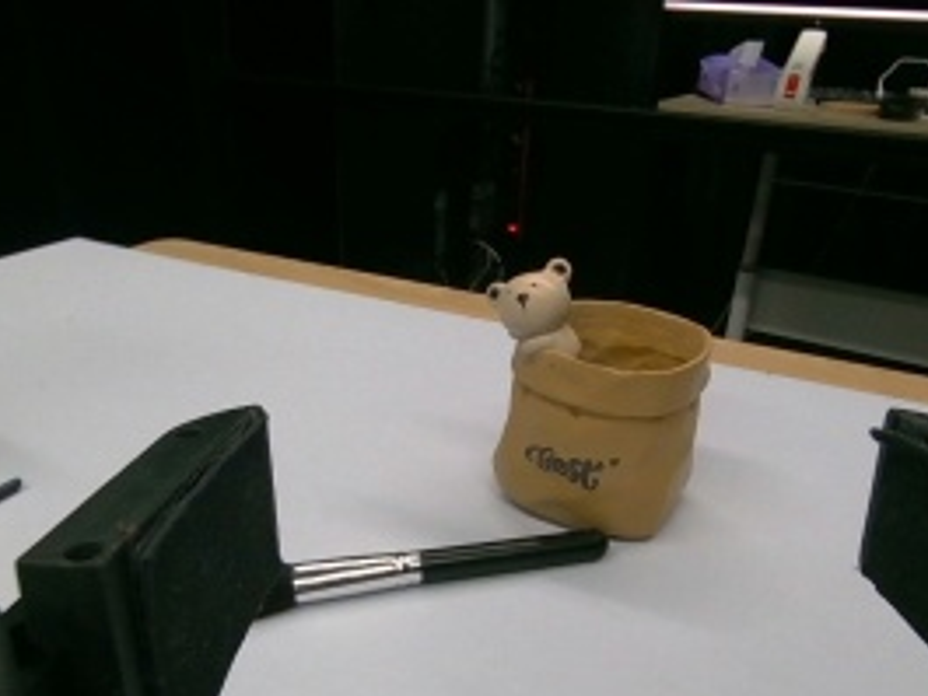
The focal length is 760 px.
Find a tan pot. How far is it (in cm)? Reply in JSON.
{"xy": [600, 435], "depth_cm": 28.6}
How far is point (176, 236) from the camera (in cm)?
155.3
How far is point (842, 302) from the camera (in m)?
1.648
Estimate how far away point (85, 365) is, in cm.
45.0
